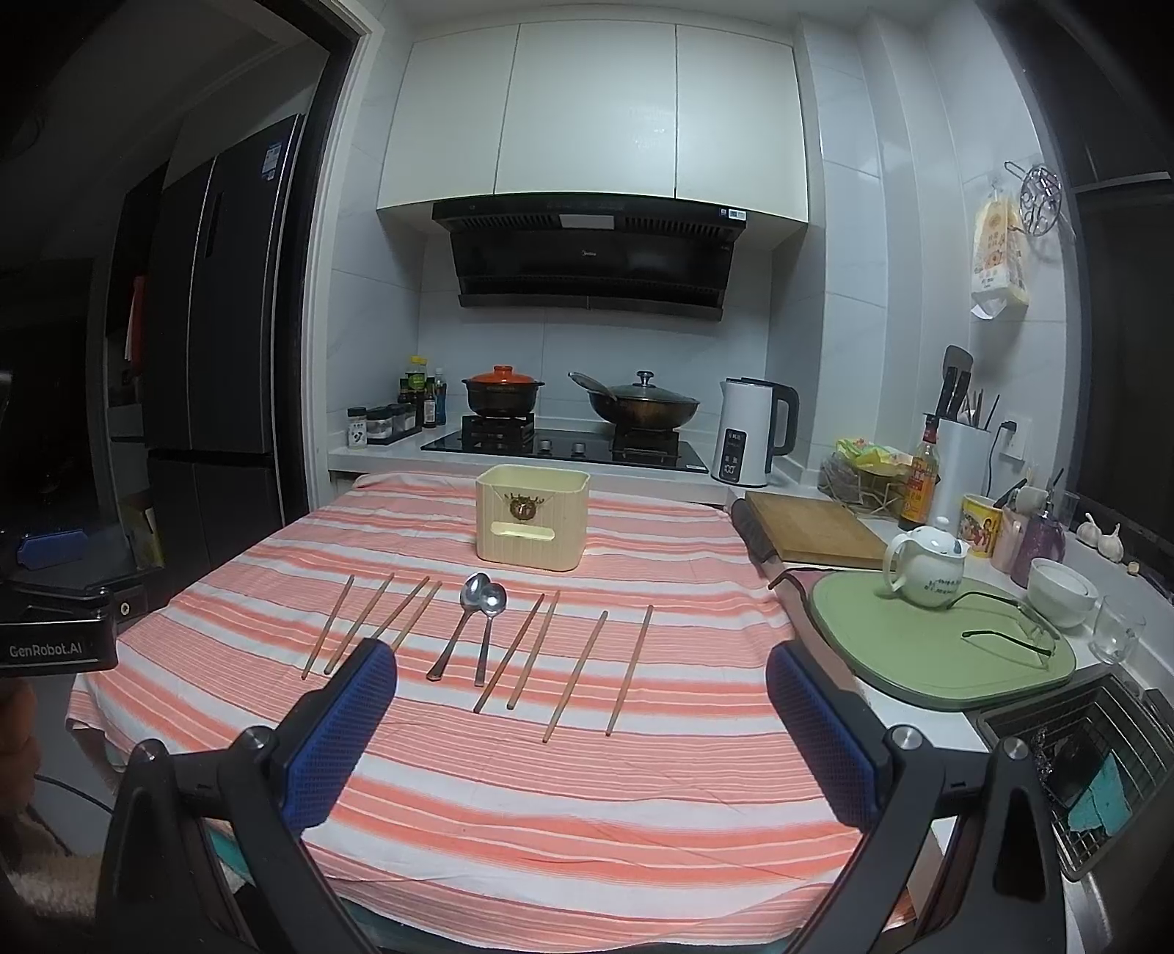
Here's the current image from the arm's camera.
Query: what's the camera-frame offset from the wooden cutting board at pixel (808, 531) to the white teapot at pixel (923, 568) (left/right, up/down, forward/back)? (in inches) Use signs: + is left and up and forward.
Result: -1.7, -1.3, -9.5
Query: The wooden cutting board at pixel (808, 531) needs to end up where the cream utensil box at pixel (532, 511) is; how far left/right, up/down and forward/back should it go by the camera's axes? (in inches) Positive means left and up and forward.
Result: +17.4, +1.3, -0.5
Query: Is the 10 inches finger gap too small to fit the cream utensil box at pixel (532, 511)? True or false?
Result: false
Query: Horizontally in the photo, is the path from the kettle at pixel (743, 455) to the white teapot to the right or to the left?
Result: right
Query: With respect to the kettle, where is the cream utensil box at pixel (532, 511) in depth from the camera: closer or farther?
Result: closer
